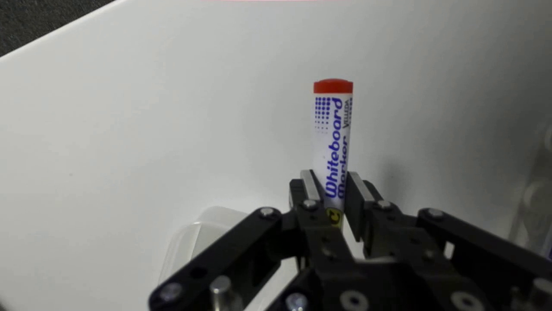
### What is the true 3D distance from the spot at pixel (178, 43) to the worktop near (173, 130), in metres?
Just about 0.070 metres.

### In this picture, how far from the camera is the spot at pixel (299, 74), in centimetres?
The spot at pixel (299, 74) sits about 25.2 centimetres away.

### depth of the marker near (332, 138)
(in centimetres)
Approximately 15.7 centimetres.

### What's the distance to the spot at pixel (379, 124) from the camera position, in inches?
I'd say 10.4 inches.

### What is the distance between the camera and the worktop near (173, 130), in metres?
0.269 metres from the camera.

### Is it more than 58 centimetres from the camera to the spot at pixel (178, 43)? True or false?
false

